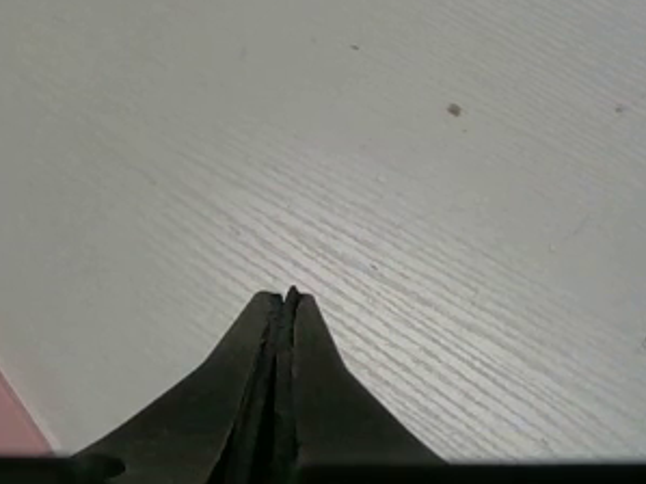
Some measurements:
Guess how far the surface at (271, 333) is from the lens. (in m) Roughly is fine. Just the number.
0.12
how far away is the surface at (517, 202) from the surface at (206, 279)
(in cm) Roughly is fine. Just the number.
14
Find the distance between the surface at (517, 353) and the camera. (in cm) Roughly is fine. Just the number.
35
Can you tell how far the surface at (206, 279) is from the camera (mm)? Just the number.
371
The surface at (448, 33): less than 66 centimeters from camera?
Yep.
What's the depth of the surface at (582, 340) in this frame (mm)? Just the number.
349
